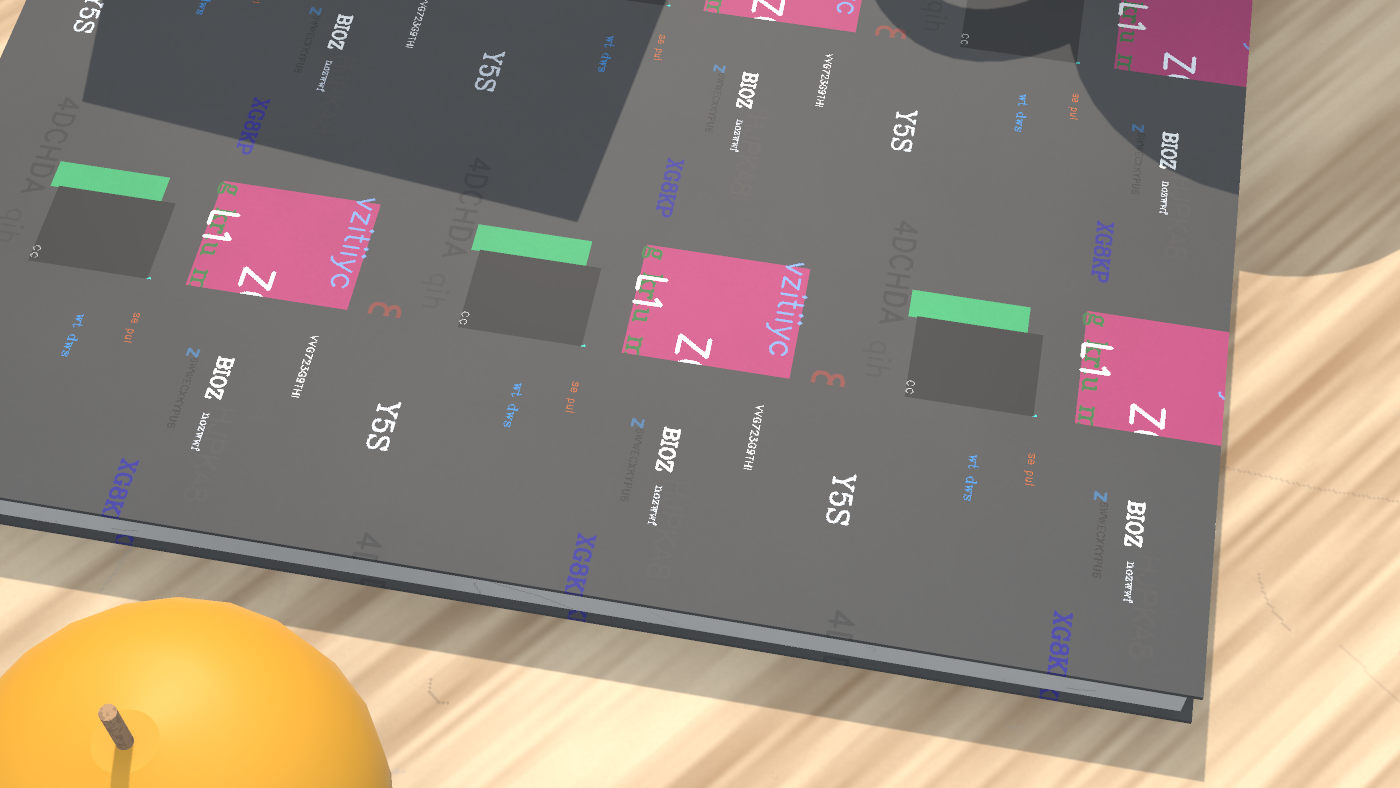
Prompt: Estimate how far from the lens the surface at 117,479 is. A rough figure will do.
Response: 38 cm

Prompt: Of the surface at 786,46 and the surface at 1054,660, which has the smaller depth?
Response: The surface at 1054,660

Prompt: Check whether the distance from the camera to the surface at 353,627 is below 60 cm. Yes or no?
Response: Yes

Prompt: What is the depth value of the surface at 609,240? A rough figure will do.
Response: 40 cm

